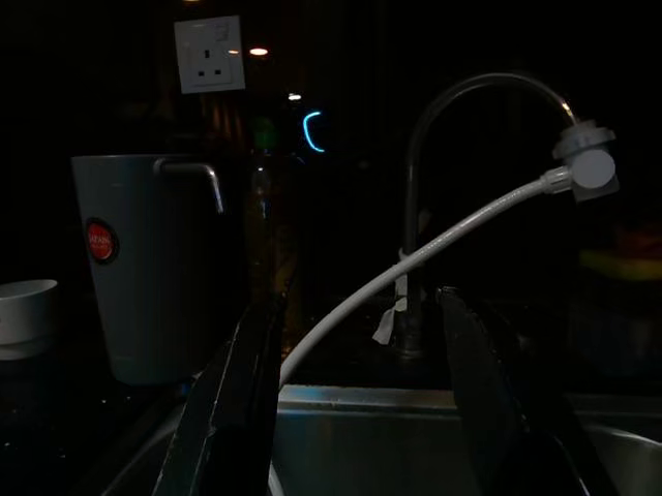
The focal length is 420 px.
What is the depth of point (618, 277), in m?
0.429
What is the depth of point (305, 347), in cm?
34.1
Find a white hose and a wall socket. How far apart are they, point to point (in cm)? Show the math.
White hose: at (548, 183), depth ≈ 32.9 cm
Wall socket: at (210, 61), depth ≈ 50.5 cm
Difference in the image plane ≈ 35.8 cm
Depth difference = 50.5 − 32.9 = 17.6 cm
Total distance = √(difference in the image plane² + depth difference²) = √(35.8² + 17.6²) = 39.9 cm
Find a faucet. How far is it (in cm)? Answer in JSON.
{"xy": [405, 341], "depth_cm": 47.7}
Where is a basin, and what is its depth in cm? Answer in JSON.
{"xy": [345, 441], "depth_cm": 43.8}
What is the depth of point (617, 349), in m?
0.439
